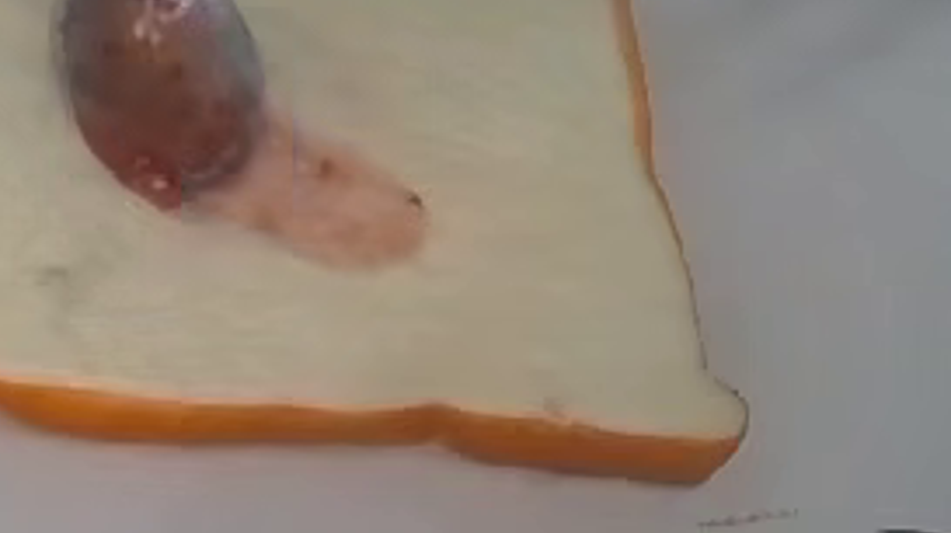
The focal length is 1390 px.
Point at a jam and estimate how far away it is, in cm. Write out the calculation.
Pixel: (315, 200)
Opposite edges: (249, 166), (406, 256)
Span in pixels = √((406 − 249)² + (256 − 166)²) = 181 px
Real span ≈ 2.8 cm
Depth = focal length × real span ÷ span in pixels = 1390 × 2.8 ÷ 181 = 21.5 cm
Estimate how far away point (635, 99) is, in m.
0.227
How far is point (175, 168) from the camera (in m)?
0.202
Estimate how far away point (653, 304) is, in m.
0.201
